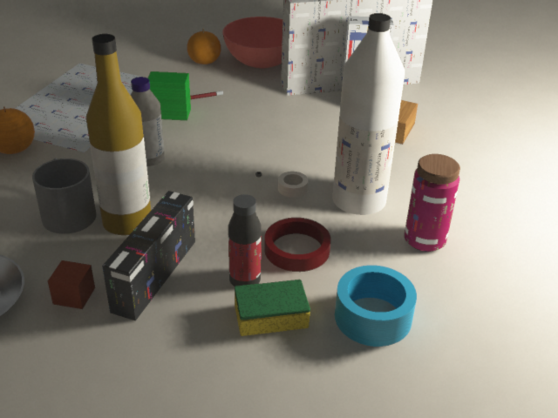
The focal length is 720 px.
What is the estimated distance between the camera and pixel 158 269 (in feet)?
3.197

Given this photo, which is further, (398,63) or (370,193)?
(370,193)

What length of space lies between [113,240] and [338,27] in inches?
24.59

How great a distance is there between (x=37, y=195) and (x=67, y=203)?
0.047 m

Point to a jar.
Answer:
[432,202]

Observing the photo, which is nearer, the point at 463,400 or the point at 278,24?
the point at 463,400

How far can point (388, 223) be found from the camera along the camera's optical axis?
1.127 metres

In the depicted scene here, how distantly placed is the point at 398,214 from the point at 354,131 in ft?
0.558

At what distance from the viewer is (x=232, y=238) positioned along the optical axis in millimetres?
953

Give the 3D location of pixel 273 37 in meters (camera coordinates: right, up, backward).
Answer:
(-0.013, 0.387, -1.614)

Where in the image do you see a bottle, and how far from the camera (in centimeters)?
(368, 121), 104.0 centimeters

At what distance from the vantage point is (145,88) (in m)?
1.167

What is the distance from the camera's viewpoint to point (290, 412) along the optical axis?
2.745ft

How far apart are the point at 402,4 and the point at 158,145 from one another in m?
0.557

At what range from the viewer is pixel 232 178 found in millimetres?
1216

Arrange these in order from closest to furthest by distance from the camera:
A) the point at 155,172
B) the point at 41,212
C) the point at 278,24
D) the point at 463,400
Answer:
the point at 463,400 → the point at 41,212 → the point at 155,172 → the point at 278,24

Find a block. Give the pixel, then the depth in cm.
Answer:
(405,120), 129.5 cm

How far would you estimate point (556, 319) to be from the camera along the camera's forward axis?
0.969m

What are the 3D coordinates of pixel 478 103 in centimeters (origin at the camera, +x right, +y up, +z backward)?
(40.2, 21.4, -144.9)

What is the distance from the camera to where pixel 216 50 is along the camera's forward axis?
1528 mm
